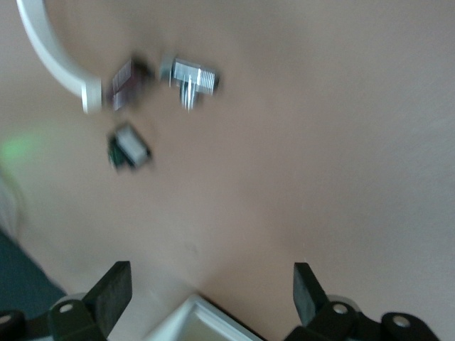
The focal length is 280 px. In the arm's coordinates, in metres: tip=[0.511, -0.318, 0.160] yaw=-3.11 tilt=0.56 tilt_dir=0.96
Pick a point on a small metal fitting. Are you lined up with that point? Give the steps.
Small metal fitting: at (196, 79)
Spot straight below the gripper: (273, 157)
Gap right in the image ≈ -0.076 m
Gap up in the image ≈ 0.081 m
Image right, in the arm's axes = (cos(yaw), sin(yaw)) = (cos(-3.11), sin(-3.11)) = (-1.000, -0.032)
Image up, in the arm's axes = (-sin(yaw), cos(yaw)) = (0.032, -1.000)
Move = gap right * image right + gap up * image up = -0.076 * (-1.000, -0.032) + 0.081 * (0.032, -1.000) = (0.079, -0.079) m
Target = tip + move = (0.511, -0.318) + (0.079, -0.079) = (0.590, -0.397) m
Length of the move = sqrt(0.079^2 + (-0.079)^2) = 0.112 m
Lined up (within 0.02 m)? 0.112 >= 0.02, so no
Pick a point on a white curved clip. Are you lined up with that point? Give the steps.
White curved clip: at (72, 76)
Spot straight below the gripper: (273, 157)
Gap right in the image ≈ -0.239 m
Gap up in the image ≈ 0.079 m
Image right, in the arm's axes = (cos(yaw), sin(yaw)) = (cos(-3.11), sin(-3.11)) = (-1.000, -0.032)
Image up, in the arm's axes = (-sin(yaw), cos(yaw)) = (0.032, -1.000)
Move = gap right * image right + gap up * image up = -0.239 * (-1.000, -0.032) + 0.079 * (0.032, -1.000) = (0.242, -0.071) m
Target = tip + move = (0.511, -0.318) + (0.242, -0.071) = (0.753, -0.389) m
Length of the move = sqrt(0.242^2 + (-0.071)^2) = 0.252 m
Lined up (within 0.02 m)? 0.252 >= 0.02, so no
